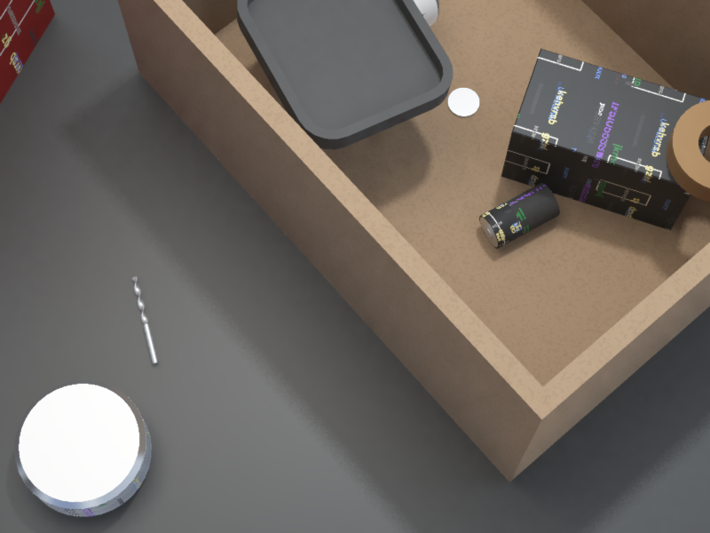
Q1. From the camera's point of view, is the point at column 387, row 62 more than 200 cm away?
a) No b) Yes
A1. a

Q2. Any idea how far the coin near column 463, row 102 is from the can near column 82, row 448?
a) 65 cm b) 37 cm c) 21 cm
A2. b

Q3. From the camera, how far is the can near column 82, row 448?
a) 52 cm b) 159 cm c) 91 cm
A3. c

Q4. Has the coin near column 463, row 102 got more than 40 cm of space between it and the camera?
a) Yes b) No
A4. a

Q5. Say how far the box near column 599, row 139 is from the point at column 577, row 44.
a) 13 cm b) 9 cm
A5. a

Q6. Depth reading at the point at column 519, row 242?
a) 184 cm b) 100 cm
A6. b

